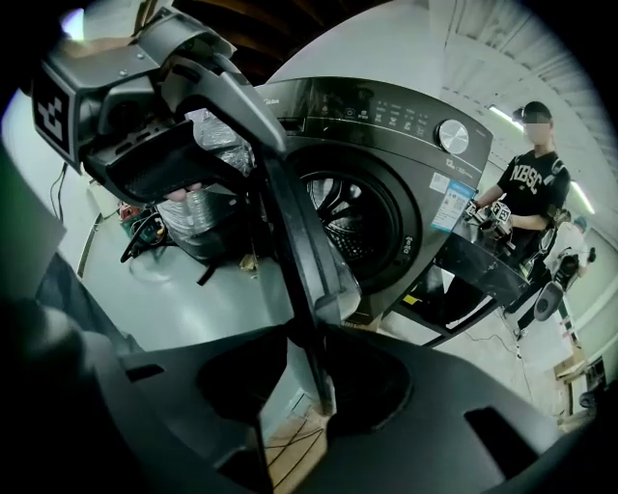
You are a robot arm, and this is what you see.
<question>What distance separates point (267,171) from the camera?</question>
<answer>Around 93 millimetres</answer>
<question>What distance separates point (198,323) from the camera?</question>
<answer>Around 612 millimetres</answer>
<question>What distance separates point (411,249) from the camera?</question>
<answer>Around 322 millimetres</answer>
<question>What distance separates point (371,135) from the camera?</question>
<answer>Around 216 millimetres</answer>
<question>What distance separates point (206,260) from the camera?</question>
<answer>Around 834 millimetres</answer>
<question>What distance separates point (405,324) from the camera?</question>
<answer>Around 919 millimetres</answer>
